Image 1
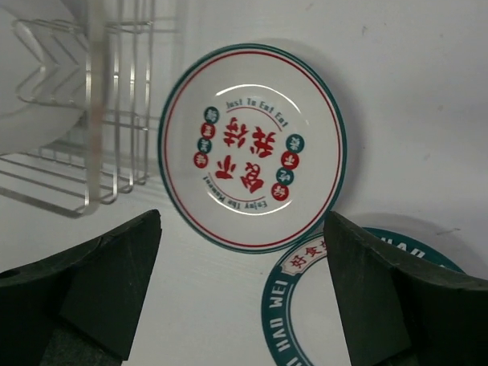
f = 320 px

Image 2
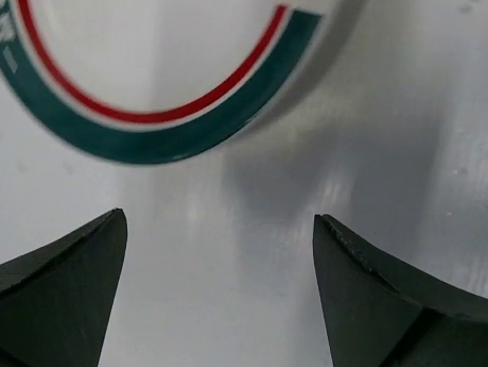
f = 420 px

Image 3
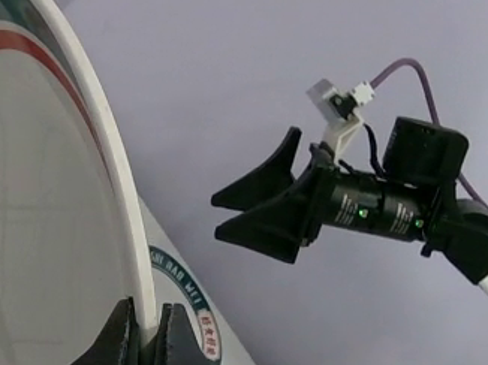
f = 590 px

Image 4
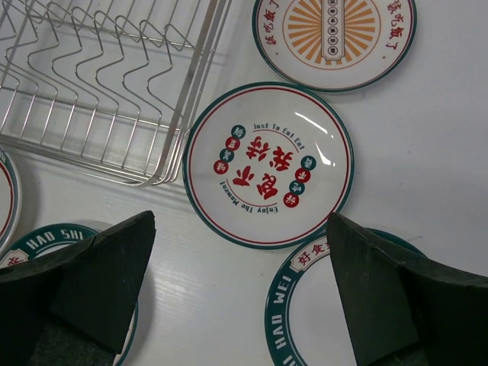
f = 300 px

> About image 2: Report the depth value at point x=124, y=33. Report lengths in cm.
About 20.3 centimeters.
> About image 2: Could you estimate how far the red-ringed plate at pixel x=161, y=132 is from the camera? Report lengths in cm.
About 19.5 centimeters.
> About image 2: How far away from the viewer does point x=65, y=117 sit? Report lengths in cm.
About 21.1 centimeters.
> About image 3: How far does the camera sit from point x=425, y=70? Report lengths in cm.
About 86.0 centimeters.
